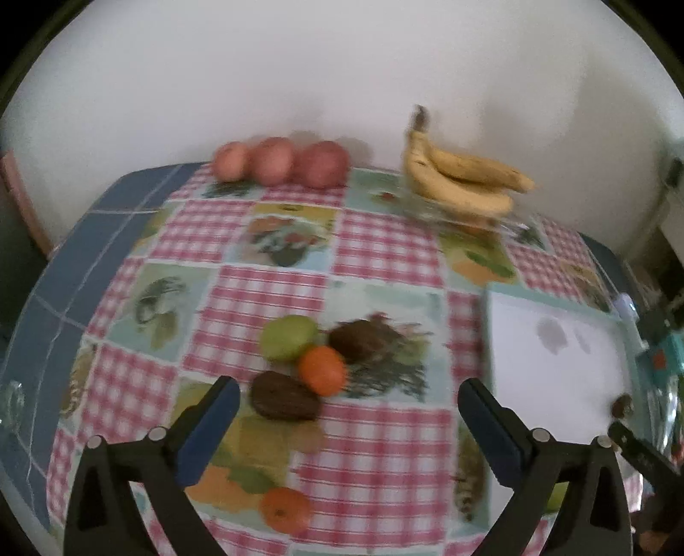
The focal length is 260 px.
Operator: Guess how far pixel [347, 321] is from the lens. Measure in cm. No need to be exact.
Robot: Roughly 24 centimetres.
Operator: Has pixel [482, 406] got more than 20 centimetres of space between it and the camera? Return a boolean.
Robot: False
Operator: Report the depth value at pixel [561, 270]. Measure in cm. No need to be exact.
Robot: Roughly 32 centimetres.
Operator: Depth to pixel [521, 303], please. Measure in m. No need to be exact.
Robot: Roughly 0.25 metres.
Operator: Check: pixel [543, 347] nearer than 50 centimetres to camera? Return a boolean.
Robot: True
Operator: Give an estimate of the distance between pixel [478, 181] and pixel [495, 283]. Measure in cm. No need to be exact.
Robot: Roughly 16 centimetres.
